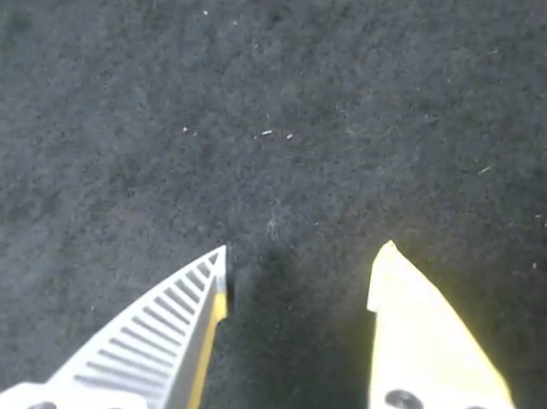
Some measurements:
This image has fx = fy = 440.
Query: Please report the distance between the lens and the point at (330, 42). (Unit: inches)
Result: 5.7 in
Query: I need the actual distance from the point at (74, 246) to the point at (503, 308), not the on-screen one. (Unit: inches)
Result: 5.4 in
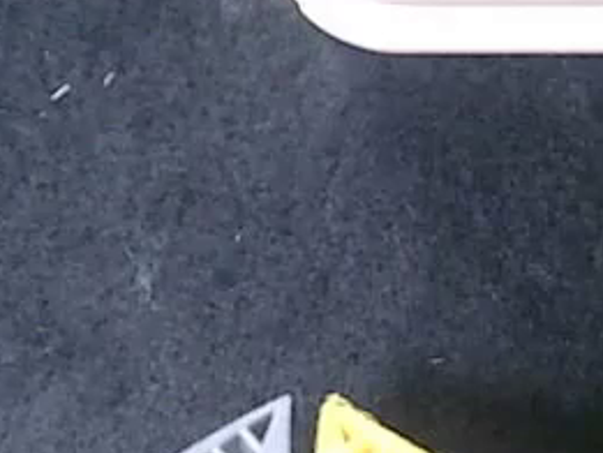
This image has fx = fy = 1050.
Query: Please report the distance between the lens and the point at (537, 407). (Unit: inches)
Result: 5.1 in
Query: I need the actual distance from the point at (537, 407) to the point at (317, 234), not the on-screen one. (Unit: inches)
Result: 1.4 in
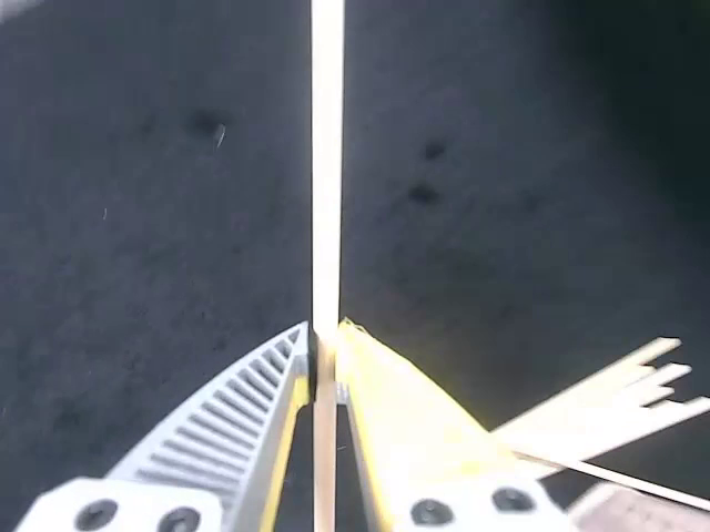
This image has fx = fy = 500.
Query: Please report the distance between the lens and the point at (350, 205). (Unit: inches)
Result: 13.7 in
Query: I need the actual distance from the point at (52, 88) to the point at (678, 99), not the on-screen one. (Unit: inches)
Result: 18.0 in
